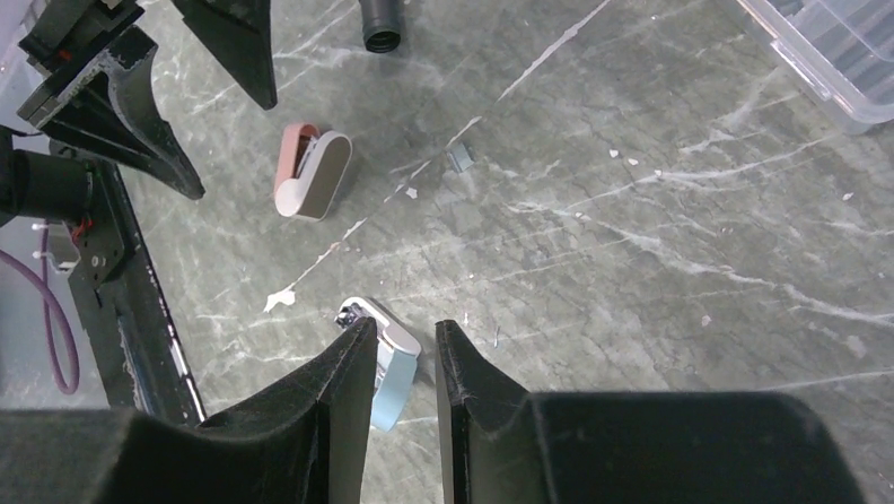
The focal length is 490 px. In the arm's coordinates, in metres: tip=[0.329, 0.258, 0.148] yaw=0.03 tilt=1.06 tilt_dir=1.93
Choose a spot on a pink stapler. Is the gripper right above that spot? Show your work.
Pink stapler: at (314, 153)
Going straight down, the gripper lands at: (542, 324)
Offset right in the picture ≈ -0.138 m
Offset up in the picture ≈ 0.110 m
Picture right, in the arm's axes = (cos(yaw), sin(yaw)) = (cos(0.03), sin(0.03)) = (1.000, 0.030)
Picture up, in the arm's axes = (-sin(yaw), cos(yaw)) = (-0.030, 1.000)
Move = offset right × picture right + offset up × picture up = -0.138 × (1.000, 0.030) + 0.110 × (-0.030, 1.000) = (-0.141, 0.106) m
New position = tip + move = (0.329, 0.258) + (-0.141, 0.106) = (0.188, 0.364) m
Length of the move = √((-0.141)² + 0.106²) = 0.176 m
Lined up (within 0.02 m)? 0.176 ≥ 0.02, so no
